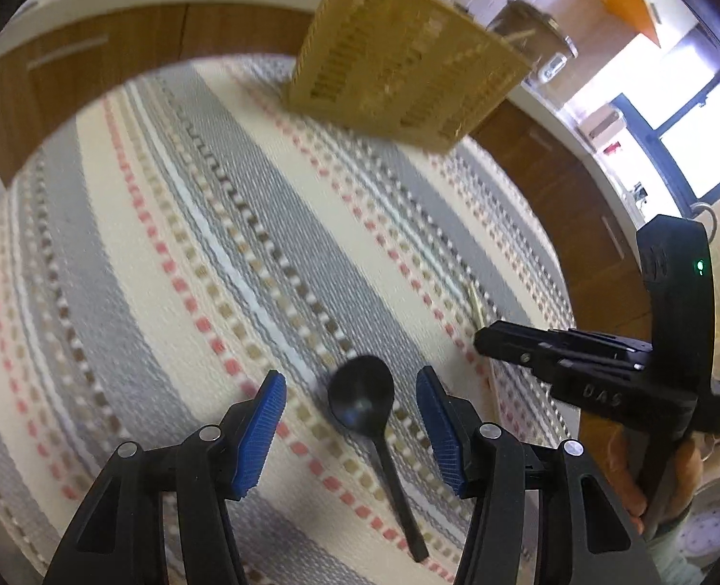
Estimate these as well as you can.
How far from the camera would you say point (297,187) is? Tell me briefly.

Approximately 19.2 centimeters.

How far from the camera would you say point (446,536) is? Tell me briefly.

Approximately 14.0 centimeters.

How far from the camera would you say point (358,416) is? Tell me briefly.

Approximately 13.9 centimeters.

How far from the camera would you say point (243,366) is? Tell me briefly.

Approximately 13.6 centimeters.

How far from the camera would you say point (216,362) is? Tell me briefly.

Approximately 13.1 centimeters.

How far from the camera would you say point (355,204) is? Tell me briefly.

Approximately 20.8 centimeters.

